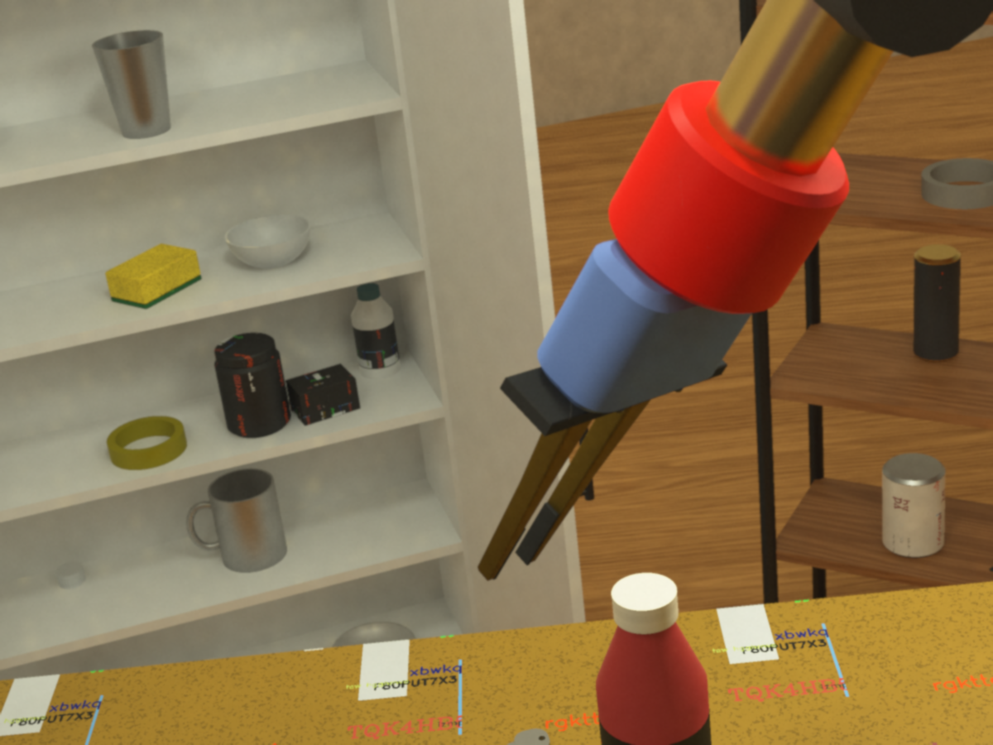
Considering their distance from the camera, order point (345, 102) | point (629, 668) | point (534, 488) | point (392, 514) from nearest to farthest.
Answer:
1. point (534, 488)
2. point (629, 668)
3. point (345, 102)
4. point (392, 514)

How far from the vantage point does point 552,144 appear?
4.276 metres

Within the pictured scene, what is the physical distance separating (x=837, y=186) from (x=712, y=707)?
0.496 m

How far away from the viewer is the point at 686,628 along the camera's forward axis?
1.012m

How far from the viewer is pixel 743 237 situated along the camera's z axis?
50.5cm

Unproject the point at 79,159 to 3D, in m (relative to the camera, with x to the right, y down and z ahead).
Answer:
(-0.467, -0.238, 1.836)

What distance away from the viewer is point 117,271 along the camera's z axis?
6.462ft

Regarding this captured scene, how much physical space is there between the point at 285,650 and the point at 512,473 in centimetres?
63.4

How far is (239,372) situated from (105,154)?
33.1 centimetres

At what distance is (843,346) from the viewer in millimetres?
2027

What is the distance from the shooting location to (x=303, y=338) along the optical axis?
7.242ft

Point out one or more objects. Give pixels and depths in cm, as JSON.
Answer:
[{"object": "bottle", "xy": [650, 671], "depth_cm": 75.4}]

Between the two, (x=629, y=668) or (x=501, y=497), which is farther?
(x=501, y=497)

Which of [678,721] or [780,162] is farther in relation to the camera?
[678,721]

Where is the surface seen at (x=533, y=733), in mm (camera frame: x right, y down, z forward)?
(21, 205, 933)

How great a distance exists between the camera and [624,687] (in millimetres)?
760

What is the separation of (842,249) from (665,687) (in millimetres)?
2821

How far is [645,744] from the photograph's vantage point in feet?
2.507
